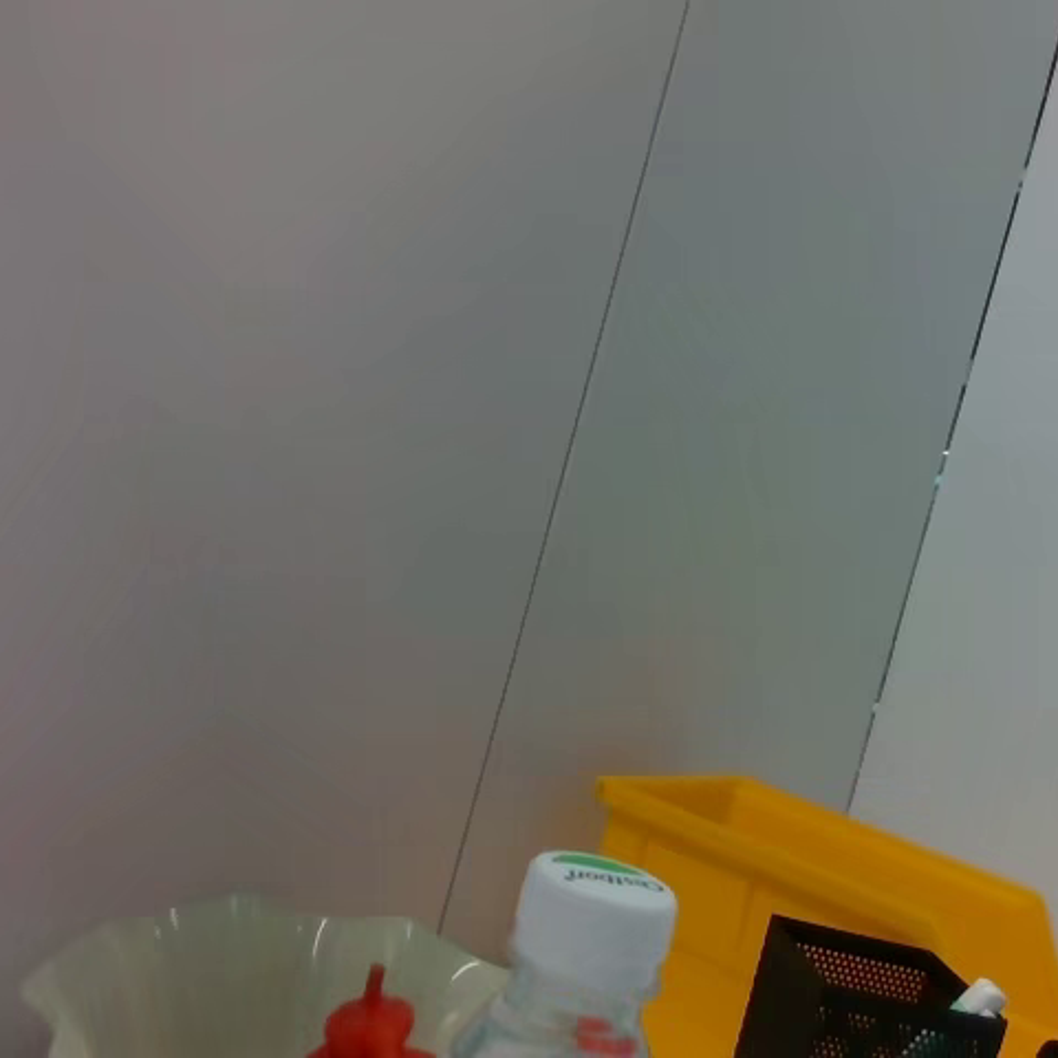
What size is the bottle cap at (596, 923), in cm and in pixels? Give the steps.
Real span ≈ 3.1 cm
Opposite edges: (521, 902), (669, 944)
Apparent span = √((669 − 521)² + (944 − 902)²) = 154 px
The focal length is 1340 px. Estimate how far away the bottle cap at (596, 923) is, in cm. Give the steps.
Distance from the camera = focal length × real span ÷ apparent span = 1340 × 3.1 ÷ 154 = 27.0 cm
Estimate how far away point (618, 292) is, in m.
0.652
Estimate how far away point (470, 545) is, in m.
0.610
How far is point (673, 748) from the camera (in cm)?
77.9
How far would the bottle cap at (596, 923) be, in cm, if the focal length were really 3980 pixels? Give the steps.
Distance from the camera = focal length × real span ÷ apparent span = 3980 × 3.1 ÷ 154 = 80.1 cm
